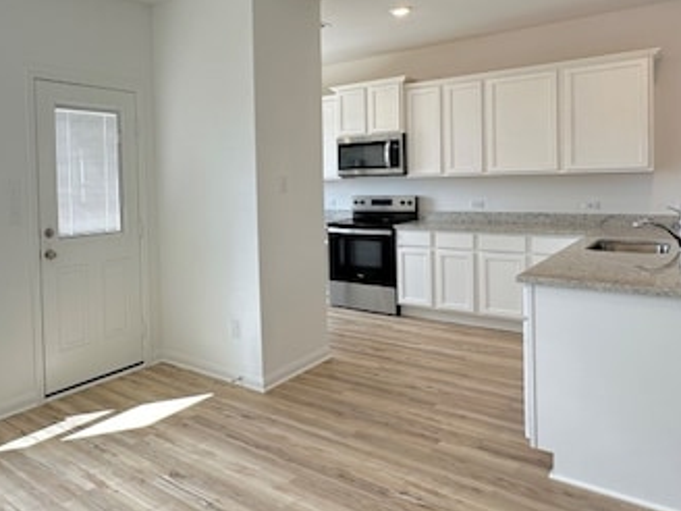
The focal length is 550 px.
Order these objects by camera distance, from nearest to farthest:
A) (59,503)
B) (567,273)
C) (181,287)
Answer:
(59,503)
(567,273)
(181,287)

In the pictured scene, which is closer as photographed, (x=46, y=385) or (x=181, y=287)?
(x=46, y=385)

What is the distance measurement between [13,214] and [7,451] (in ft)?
4.33

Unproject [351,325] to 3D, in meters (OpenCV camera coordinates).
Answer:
(0.03, 0.61, 5.27)

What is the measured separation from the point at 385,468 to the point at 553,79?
3667 mm

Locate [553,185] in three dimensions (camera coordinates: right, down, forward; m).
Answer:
(1.82, -0.67, 5.46)

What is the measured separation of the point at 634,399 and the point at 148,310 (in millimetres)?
2950

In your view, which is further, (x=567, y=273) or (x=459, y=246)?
(x=459, y=246)

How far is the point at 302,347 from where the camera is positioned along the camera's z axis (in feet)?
13.4

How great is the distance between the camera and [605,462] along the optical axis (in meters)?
2.76

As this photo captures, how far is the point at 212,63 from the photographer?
356 centimetres

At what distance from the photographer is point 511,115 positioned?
5200 millimetres

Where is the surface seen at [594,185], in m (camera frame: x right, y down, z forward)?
(2.11, -0.65, 5.34)

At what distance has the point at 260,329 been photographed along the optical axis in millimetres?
3661

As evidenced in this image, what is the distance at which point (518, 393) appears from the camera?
3833 mm

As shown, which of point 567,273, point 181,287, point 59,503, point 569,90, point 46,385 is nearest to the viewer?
point 59,503

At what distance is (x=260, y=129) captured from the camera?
352 cm

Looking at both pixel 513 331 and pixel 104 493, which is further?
pixel 513 331

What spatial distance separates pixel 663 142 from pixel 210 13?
379 cm

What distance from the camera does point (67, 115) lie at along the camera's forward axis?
326 centimetres

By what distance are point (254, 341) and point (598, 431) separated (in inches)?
75.2

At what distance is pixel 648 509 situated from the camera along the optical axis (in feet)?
8.79

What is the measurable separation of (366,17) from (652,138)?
246cm
